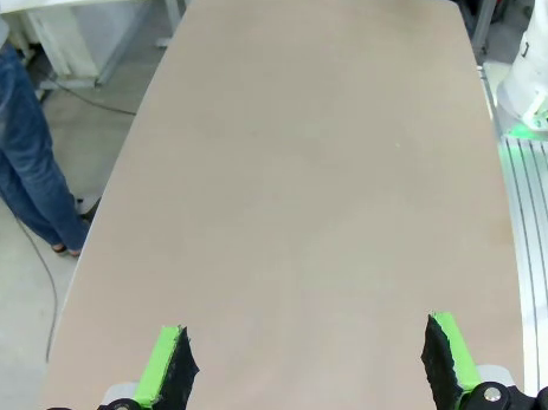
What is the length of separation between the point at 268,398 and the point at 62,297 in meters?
1.278

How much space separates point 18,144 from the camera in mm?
1042

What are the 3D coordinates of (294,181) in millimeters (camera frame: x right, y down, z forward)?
(29, -33, 608)

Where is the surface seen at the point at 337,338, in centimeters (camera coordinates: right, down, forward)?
(7.5, 15.7, 48.6)

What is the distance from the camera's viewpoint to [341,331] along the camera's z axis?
490mm

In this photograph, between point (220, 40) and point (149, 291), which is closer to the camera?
point (149, 291)

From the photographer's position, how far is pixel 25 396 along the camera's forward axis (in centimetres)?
124.5

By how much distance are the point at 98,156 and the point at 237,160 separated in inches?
54.81

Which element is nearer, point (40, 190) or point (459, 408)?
point (459, 408)

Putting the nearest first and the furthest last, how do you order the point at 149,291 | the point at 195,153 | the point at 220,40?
1. the point at 149,291
2. the point at 195,153
3. the point at 220,40

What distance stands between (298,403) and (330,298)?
13.4cm

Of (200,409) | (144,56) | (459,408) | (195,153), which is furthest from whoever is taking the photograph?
(144,56)

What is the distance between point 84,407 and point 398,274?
423mm

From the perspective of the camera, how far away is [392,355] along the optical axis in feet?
1.546

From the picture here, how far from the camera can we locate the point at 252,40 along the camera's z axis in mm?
787

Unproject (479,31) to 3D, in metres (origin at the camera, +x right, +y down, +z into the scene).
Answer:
(1.005, -0.842, 1.811)

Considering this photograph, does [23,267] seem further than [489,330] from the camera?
Yes

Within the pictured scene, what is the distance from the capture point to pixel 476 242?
0.543 m

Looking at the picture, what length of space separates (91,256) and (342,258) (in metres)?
0.339

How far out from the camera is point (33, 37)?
2.221 meters

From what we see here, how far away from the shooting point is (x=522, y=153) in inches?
31.27

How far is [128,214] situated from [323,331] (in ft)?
1.030

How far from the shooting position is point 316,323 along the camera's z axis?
1.634ft
